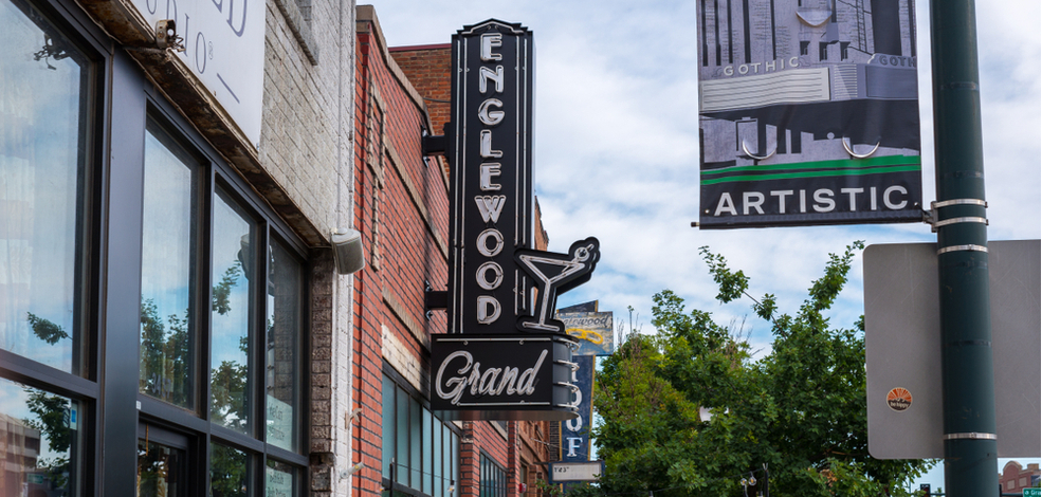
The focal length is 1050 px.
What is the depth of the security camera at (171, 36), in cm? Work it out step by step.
Opposite edges: (171, 19), (171, 49)
Real size ≈ 14.6 cm
Apparent size = 49 - 19 = 30 px
Depth = focal length * real size / apparent size = 1050 * 14.6 / 30 = 511.0 cm
